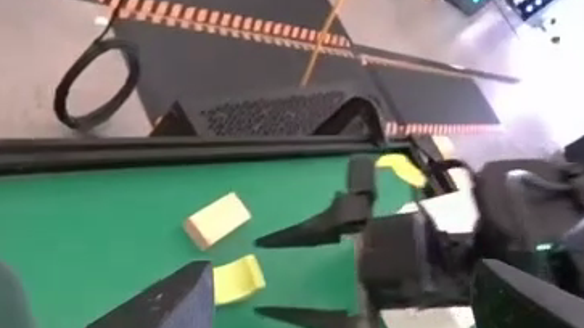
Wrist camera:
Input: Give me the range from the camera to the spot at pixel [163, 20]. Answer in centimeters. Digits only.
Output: 194.3
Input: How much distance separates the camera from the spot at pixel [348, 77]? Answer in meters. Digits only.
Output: 2.614
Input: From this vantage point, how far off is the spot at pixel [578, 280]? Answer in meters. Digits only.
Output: 0.339
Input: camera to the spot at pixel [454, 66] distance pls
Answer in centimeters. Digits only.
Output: 366.5
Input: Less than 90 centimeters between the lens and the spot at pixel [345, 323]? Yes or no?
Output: yes
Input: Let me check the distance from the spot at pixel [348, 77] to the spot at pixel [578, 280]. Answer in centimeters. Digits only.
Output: 233.1
